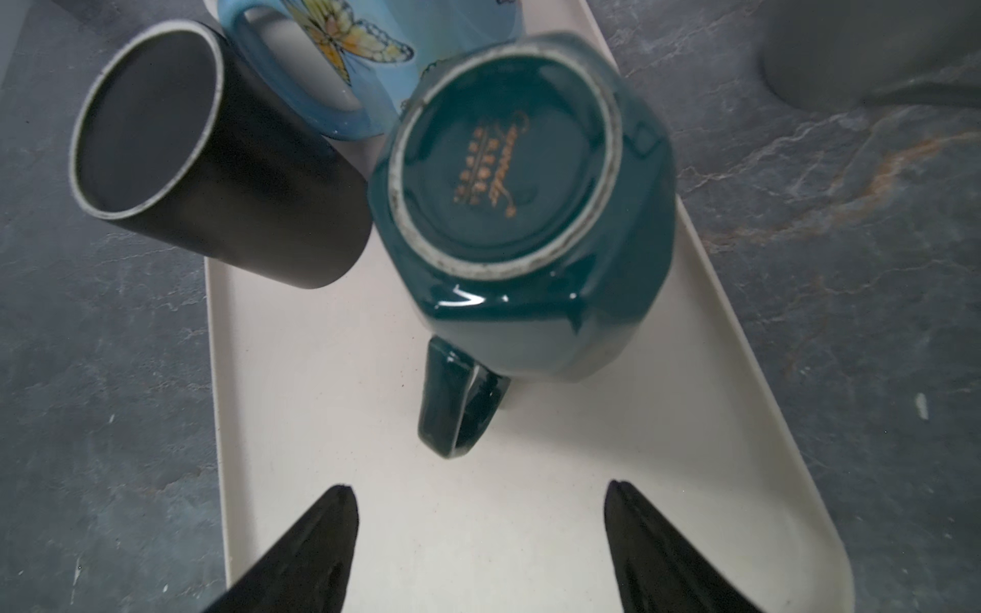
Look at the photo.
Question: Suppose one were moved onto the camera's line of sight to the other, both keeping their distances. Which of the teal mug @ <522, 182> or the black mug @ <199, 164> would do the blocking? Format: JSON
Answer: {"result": "the teal mug"}

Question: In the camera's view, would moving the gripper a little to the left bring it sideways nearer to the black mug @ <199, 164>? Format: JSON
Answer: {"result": "yes"}

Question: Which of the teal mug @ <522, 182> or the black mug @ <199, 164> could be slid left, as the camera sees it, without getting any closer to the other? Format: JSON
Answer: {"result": "the black mug"}

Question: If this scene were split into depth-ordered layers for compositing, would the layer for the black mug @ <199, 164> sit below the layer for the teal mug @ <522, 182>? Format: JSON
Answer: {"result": "yes"}

